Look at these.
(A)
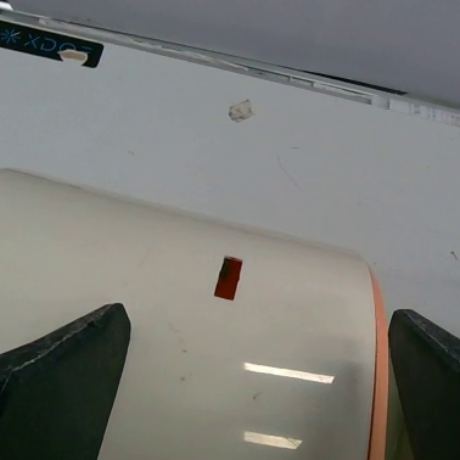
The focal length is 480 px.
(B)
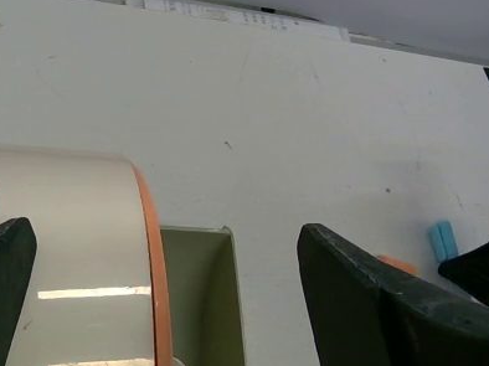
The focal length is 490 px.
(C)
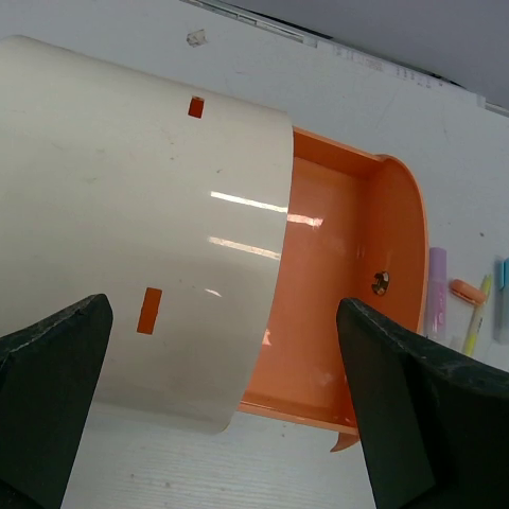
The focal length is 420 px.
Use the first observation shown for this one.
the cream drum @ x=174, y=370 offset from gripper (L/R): 2.6 cm left
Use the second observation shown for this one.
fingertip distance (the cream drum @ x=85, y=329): 3.7 cm
